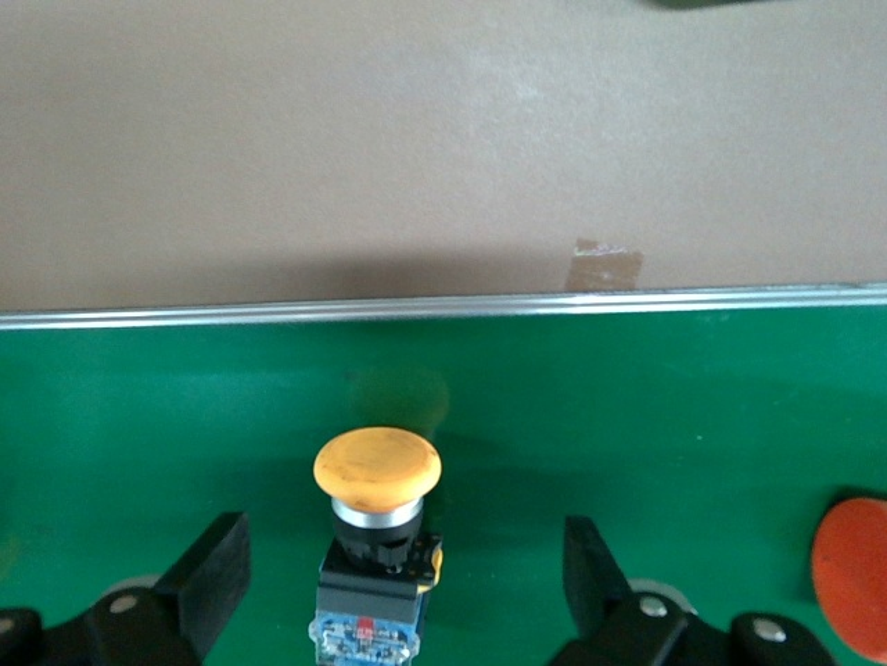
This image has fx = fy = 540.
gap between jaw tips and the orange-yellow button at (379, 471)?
2.1cm
